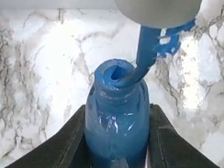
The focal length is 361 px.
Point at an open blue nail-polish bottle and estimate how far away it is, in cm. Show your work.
Position in the image: (114, 135)
Opposite edges: (85, 124), (148, 126)
Size in the image = √((148 - 85)² + (126 - 124)²) = 63 px
Physical size ≈ 1.9 cm
Depth = focal length × physical size / size in the image = 361 × 1.9 / 63 = 10.9 cm
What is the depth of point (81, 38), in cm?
41.1
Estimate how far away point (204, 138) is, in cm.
39.5
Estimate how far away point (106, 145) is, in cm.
10.5
